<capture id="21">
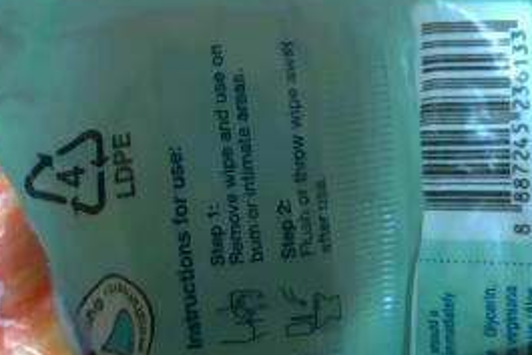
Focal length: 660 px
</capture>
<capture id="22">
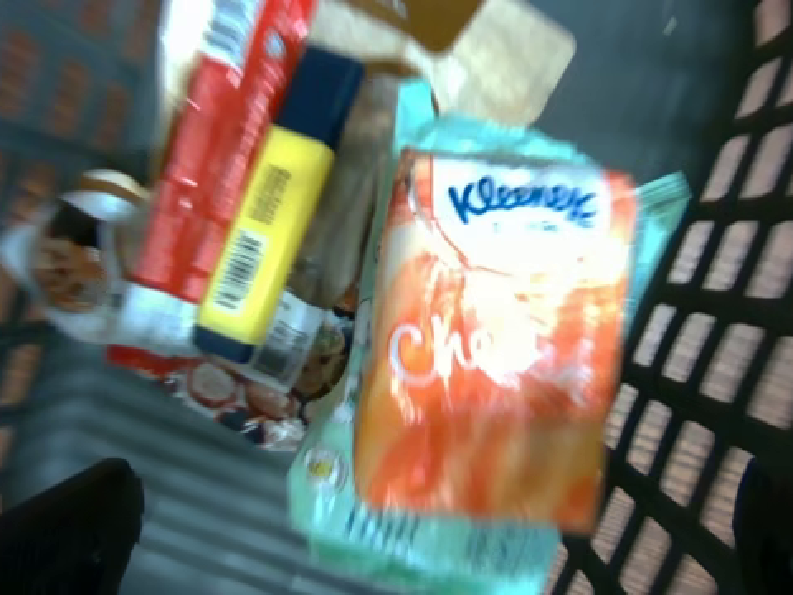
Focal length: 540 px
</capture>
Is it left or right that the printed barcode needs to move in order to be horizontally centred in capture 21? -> left
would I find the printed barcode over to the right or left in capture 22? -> left
